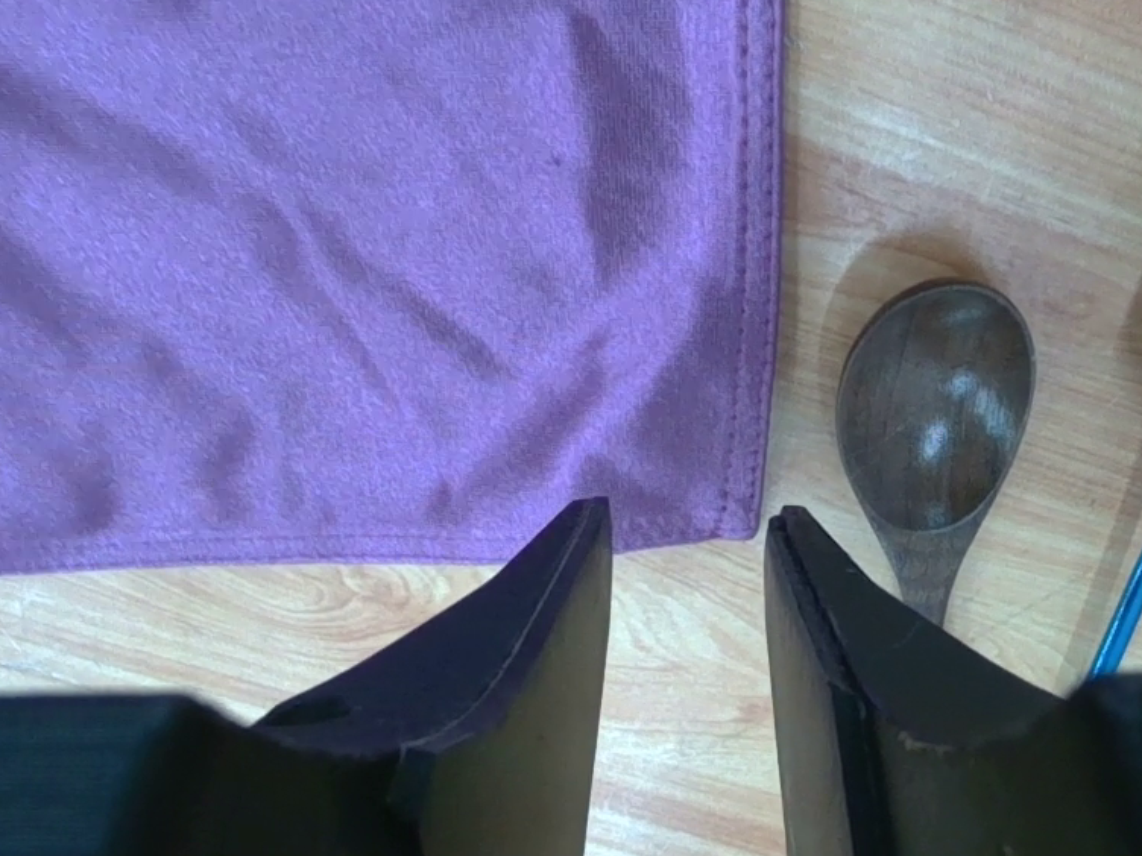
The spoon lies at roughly 15.8 cm from the camera.
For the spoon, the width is 3.1 cm.
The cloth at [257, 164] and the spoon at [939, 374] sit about 11.7 cm from each other.
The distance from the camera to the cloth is 16.0 cm.
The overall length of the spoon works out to 4.7 cm.
